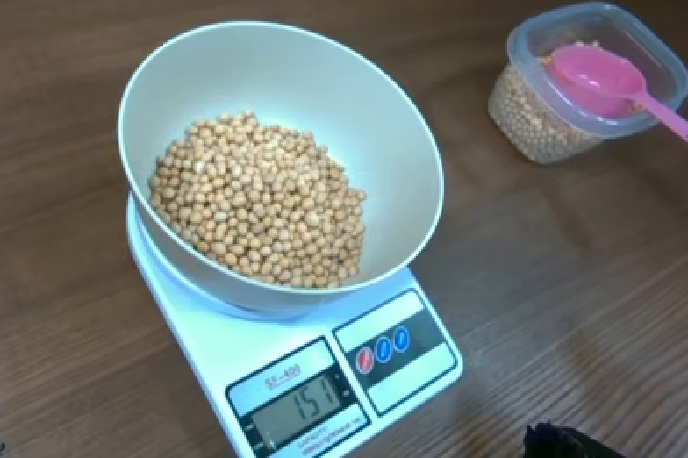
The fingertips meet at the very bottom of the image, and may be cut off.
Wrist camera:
Should the end effector go left or right so it's aligned with the display located at (301,407)? right
quick check: the bowl located at (234,65) left or right of the tool tip left
Looking through the wrist camera, do I go up or down to face the bowl located at (234,65) head-on? up
How much farther forward along the gripper's pointing direction is the bowl located at (234,65) than the fingertips? 272 mm
